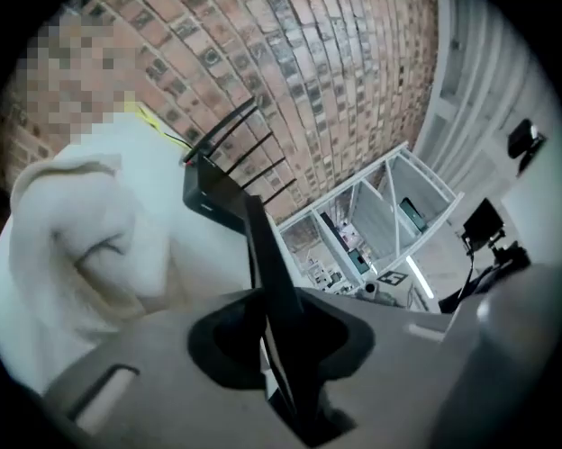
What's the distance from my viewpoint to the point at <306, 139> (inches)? 20.6 inches
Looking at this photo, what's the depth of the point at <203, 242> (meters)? 0.204 meters
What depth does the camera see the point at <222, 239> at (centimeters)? 25.8 centimeters
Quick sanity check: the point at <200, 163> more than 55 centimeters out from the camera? no
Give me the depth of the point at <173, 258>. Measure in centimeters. 13.8 centimeters
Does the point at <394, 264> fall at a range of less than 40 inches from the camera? yes
